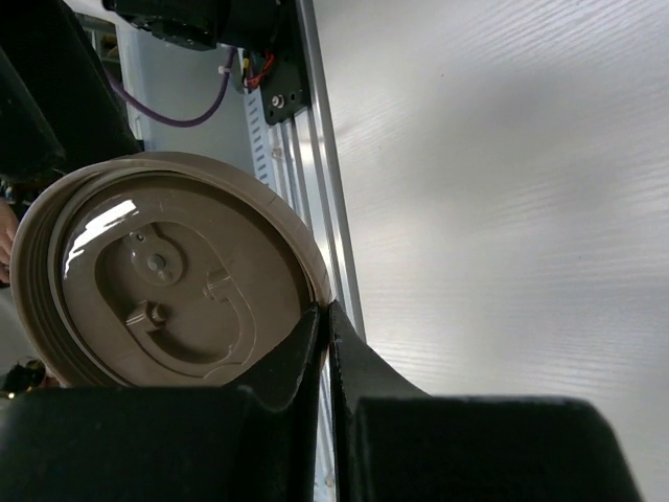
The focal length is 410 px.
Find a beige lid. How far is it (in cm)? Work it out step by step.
Location: (163, 269)
Edge pixels: (12, 269), (325, 269)
Span in pixels = 325 − 12 = 313 px
Actual span ≈ 11.5 cm
Depth = focal length × actual span / span in pixels = 410 × 11.5 / 313 = 15.1 cm
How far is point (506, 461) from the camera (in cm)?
3.1
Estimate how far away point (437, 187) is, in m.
0.293
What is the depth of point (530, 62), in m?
0.234
